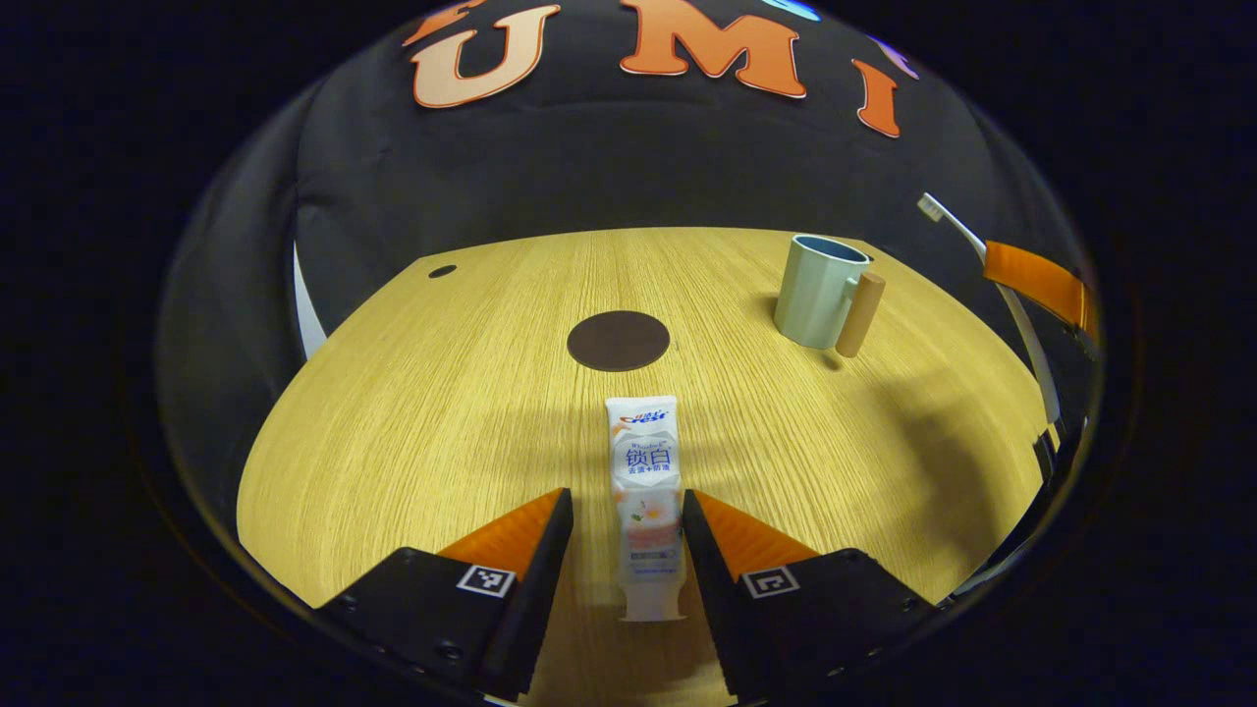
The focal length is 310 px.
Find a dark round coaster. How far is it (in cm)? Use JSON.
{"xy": [619, 340], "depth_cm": 29.0}
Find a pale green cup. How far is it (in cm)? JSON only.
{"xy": [818, 290], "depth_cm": 23.1}
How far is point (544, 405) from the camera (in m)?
0.23
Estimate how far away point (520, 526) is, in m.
0.11
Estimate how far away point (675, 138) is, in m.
0.45
